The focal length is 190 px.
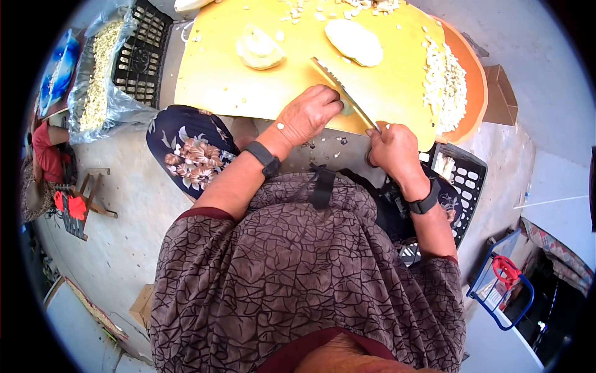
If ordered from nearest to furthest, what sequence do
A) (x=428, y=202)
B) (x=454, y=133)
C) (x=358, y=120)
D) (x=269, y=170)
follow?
(x=428, y=202)
(x=269, y=170)
(x=358, y=120)
(x=454, y=133)

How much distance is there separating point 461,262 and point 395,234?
4.578 ft

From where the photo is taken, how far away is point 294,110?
0.295 meters

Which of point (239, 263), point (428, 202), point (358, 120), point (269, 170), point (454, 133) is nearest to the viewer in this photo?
point (239, 263)

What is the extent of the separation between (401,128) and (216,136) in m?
0.309

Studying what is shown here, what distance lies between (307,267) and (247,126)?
523 mm

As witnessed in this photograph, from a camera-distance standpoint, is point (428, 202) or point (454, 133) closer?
point (428, 202)

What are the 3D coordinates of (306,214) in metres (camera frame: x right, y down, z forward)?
(-0.009, 0.032, 0.257)

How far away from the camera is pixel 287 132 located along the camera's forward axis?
12.11 inches

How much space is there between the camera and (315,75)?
0.319m

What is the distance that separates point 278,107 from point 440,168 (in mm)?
765

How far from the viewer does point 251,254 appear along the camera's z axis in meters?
0.196

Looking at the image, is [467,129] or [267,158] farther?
[467,129]

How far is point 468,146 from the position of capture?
793 millimetres

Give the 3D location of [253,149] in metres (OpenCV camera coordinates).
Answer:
(-0.097, -0.066, 0.292)

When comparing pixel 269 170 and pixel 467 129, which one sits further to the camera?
pixel 467 129

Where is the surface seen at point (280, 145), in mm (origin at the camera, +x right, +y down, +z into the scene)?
(-55, -74, 307)

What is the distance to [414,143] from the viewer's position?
266 mm

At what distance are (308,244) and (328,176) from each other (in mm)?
192

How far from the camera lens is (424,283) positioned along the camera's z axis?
24.7 cm

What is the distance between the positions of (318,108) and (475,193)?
769 mm

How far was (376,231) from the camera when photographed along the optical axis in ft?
0.942

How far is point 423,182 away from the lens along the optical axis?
0.259 metres
